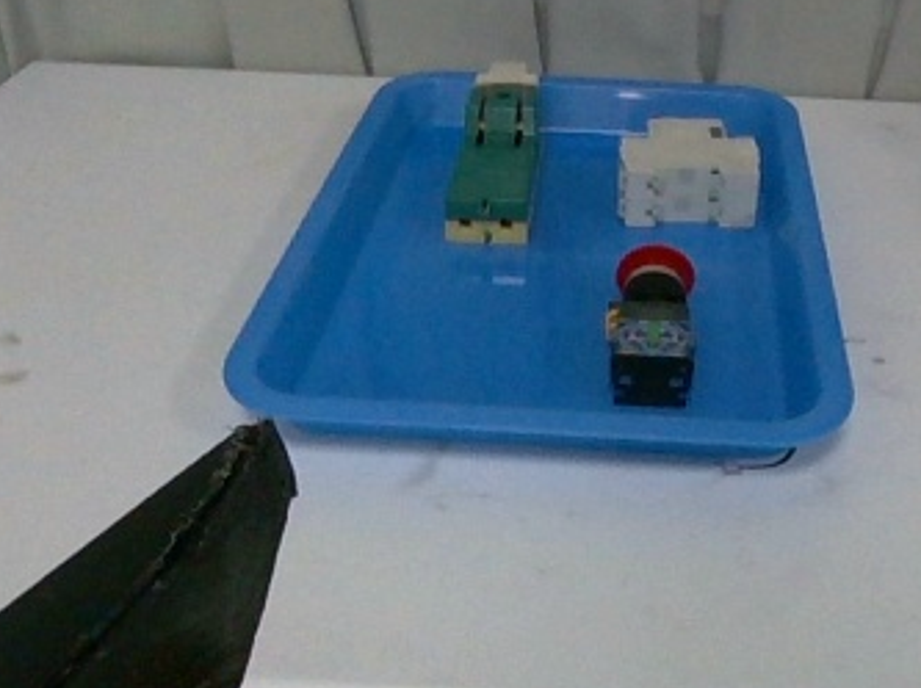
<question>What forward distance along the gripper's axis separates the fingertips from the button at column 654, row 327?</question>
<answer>31.1 centimetres</answer>
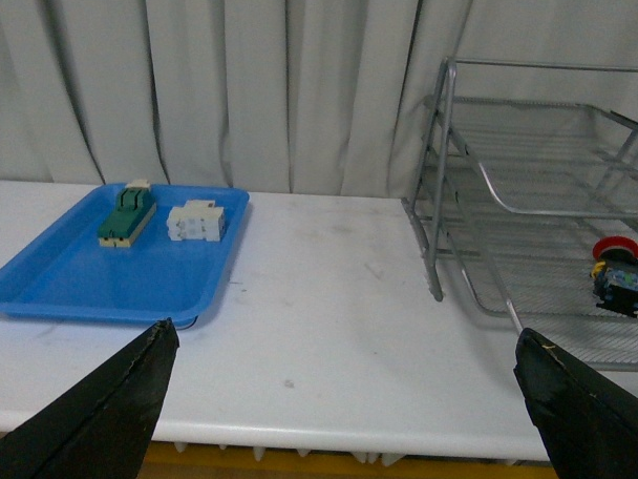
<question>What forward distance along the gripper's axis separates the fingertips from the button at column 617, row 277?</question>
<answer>22.1 centimetres</answer>
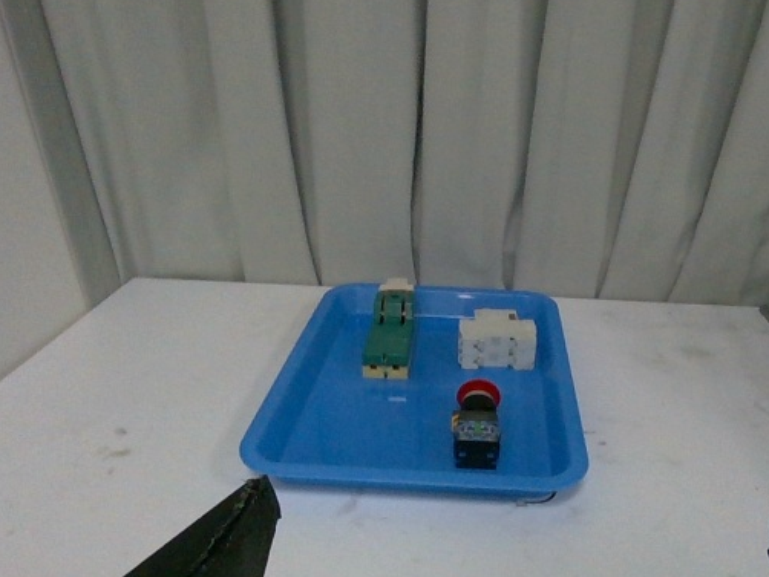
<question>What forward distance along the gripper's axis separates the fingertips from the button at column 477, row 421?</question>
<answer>31.7 centimetres</answer>
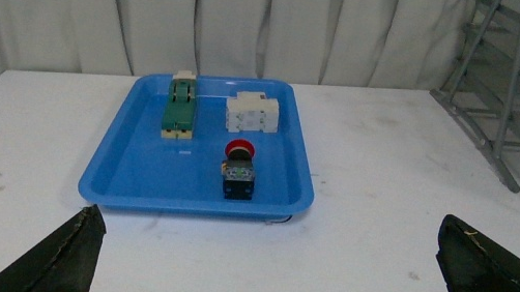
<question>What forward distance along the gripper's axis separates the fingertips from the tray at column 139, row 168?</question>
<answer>35.4 centimetres</answer>
